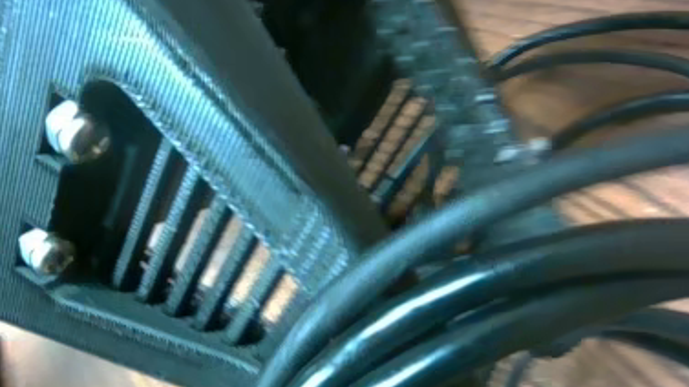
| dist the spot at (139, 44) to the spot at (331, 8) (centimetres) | 6.8 |
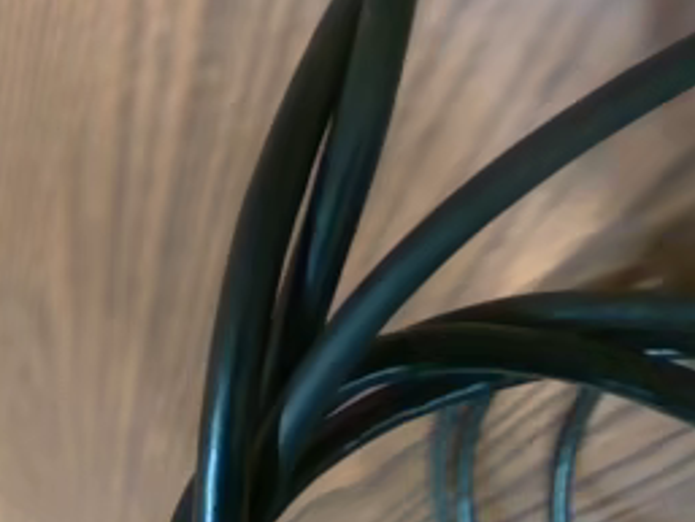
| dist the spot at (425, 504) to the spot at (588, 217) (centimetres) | 10.7 |
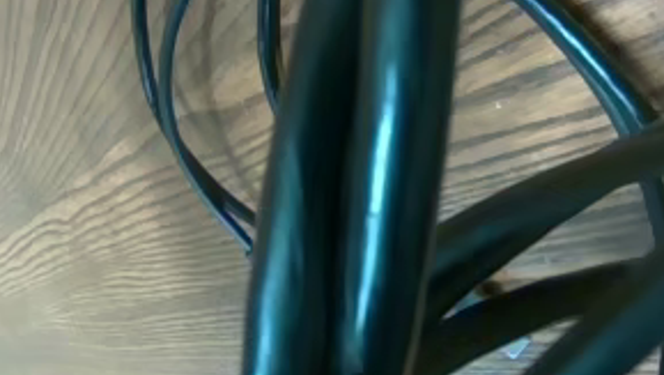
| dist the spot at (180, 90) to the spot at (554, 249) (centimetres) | 13.5 |
